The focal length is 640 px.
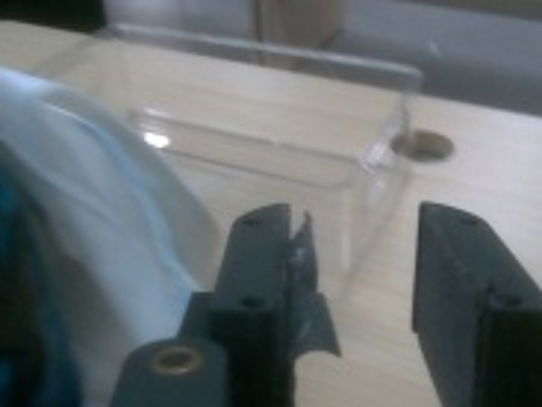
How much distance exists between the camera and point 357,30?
227.5cm

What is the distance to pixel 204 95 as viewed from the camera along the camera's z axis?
0.587 m

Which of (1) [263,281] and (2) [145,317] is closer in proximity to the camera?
(1) [263,281]

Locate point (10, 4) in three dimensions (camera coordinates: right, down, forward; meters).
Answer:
(-0.632, -0.483, 1.585)

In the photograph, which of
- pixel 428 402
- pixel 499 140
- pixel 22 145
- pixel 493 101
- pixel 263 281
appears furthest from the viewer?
pixel 493 101

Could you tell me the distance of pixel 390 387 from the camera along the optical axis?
316 mm

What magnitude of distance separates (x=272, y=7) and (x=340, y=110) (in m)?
1.335

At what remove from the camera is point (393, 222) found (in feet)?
1.390

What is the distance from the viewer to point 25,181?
0.735 ft

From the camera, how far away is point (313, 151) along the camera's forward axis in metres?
0.498

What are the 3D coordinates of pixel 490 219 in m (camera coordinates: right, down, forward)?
(0.147, 0.011, 0.421)

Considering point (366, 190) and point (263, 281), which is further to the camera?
point (366, 190)

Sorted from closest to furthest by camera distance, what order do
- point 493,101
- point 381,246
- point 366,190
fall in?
point 366,190 < point 381,246 < point 493,101

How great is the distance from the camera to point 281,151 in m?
0.502

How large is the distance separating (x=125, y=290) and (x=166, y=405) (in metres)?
0.180

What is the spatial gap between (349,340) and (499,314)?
0.912ft

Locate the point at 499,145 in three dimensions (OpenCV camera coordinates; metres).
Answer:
(0.180, -0.045, 0.496)

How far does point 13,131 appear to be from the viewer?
0.717 feet

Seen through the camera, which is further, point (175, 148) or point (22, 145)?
point (175, 148)

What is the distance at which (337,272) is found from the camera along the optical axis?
371 millimetres

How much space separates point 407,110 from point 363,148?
0.088 metres

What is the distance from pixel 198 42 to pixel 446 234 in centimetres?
43.6

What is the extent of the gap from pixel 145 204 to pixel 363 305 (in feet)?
0.556
